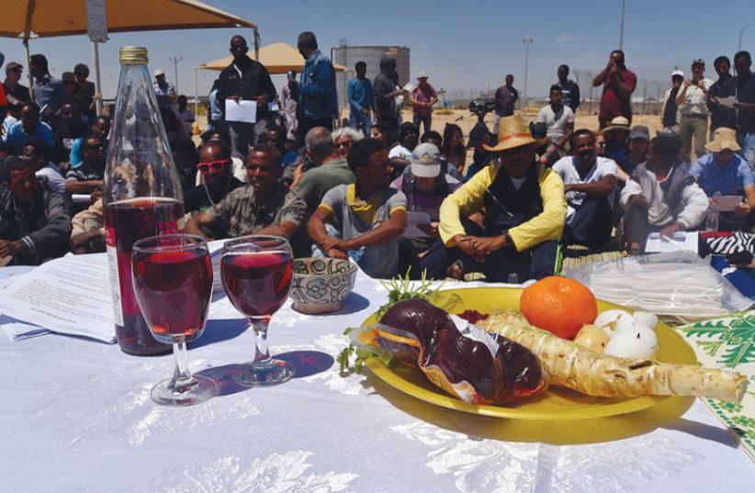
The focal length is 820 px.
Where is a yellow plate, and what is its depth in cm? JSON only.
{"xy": [542, 400], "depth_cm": 70.2}
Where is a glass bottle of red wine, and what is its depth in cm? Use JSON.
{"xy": [138, 193], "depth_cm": 84.9}
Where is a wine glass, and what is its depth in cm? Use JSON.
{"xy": [175, 306], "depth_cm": 67.2}
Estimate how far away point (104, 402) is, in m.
0.720
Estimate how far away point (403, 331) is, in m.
0.689
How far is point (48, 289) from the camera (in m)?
0.936
